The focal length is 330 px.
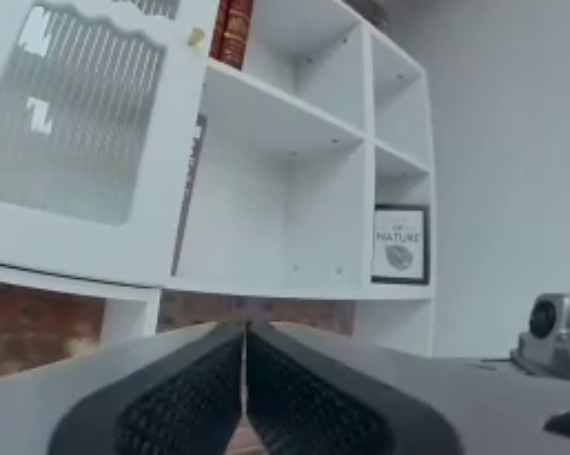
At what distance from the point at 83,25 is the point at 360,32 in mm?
639

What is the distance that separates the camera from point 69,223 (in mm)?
316

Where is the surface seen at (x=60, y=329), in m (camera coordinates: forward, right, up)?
(0.562, -0.416, -0.213)

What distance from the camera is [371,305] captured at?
99.4 centimetres

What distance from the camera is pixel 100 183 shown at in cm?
33.9

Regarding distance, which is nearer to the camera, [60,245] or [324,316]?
[60,245]

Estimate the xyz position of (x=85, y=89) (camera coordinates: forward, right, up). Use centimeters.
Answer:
(32.2, -23.1, 15.3)

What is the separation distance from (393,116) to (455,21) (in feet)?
2.177

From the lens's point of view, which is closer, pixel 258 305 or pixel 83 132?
pixel 83 132

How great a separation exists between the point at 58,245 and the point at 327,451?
336mm

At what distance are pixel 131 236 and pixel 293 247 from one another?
486 mm

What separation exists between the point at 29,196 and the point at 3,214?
3.3 centimetres

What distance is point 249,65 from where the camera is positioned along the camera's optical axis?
0.779 metres

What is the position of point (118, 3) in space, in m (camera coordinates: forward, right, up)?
(0.332, -0.211, 0.283)

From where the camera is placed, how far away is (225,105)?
56.2 cm

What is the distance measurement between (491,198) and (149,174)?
1.097 m

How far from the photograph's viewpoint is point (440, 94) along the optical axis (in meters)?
1.219

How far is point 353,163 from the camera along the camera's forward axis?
2.285ft

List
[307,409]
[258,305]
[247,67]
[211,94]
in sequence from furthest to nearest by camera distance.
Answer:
[258,305]
[247,67]
[211,94]
[307,409]

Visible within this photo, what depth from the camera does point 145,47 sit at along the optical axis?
14.24 inches

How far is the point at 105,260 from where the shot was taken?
0.340m

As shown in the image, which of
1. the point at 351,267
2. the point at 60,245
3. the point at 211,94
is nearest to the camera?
the point at 60,245

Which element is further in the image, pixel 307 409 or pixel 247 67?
pixel 247 67
